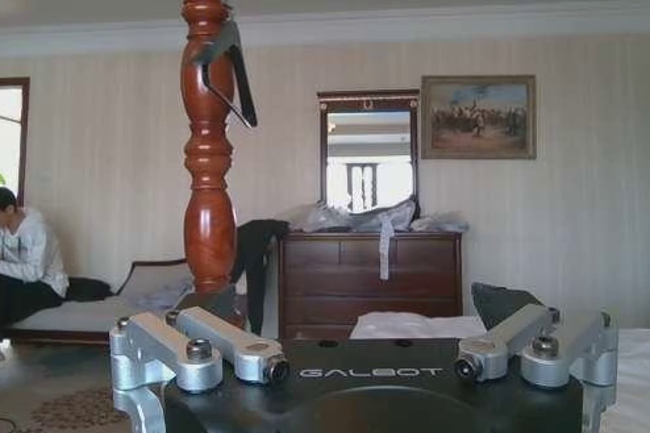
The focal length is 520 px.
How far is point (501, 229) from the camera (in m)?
3.70
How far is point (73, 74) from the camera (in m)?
4.16
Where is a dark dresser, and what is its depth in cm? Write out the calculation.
Location: (329, 270)
Edge pixels: (279, 286), (460, 284)
Size in the image = sqrt((460 - 279)^2 + (286 - 284)^2) = 181 px
Real size ≈ 115.4 cm
Distance = focal length * real size / size in the image = 520 * 115.4 / 181 = 331.5 cm
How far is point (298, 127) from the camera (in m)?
3.92
